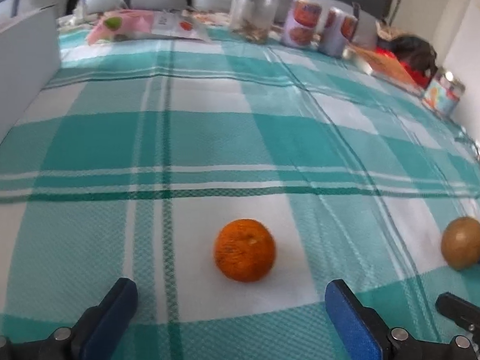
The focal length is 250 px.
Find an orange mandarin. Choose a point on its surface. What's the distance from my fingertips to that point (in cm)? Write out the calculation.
Where the fingertips would meet: at (230, 277), depth ≈ 13.1 cm
Orange mandarin: at (245, 250), depth ≈ 11.8 cm
Forward = object depth − fingertip depth = 11.8 − 13.1 = -1.3 cm
Right of the fingertips ≈ 0.7 cm
Down from the fingertips ≈ -1.7 cm
Total distance = √(forward² + right² + down²) = √((-1.3)² + 0.7² + (-1.7)²) = 2.3 cm
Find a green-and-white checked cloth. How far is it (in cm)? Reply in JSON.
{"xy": [193, 138], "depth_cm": 19.1}
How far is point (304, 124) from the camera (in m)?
0.235
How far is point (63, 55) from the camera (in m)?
0.280
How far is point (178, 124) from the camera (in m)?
0.199
